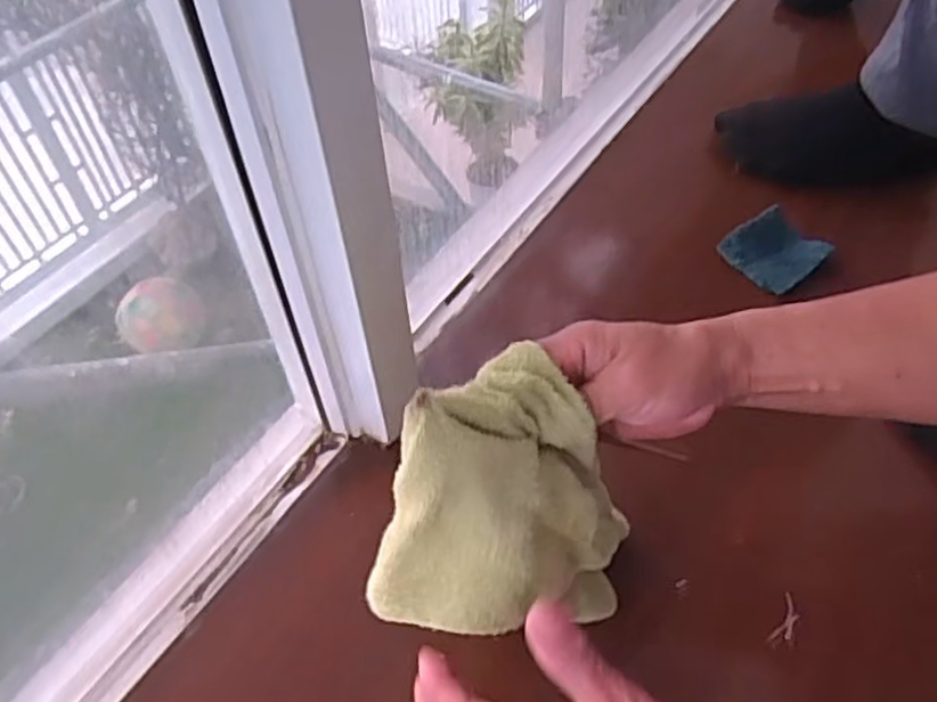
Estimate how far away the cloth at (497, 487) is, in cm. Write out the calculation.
Endpoints: (508, 345), (508, 633)
Actual span ≈ 13.2 cm
Span in pixels = 633 − 345 = 288 px
Focal length ≈ 770 px
Distance = focal length × actual span / span in pixels = 770 × 13.2 / 288 = 35.3 cm
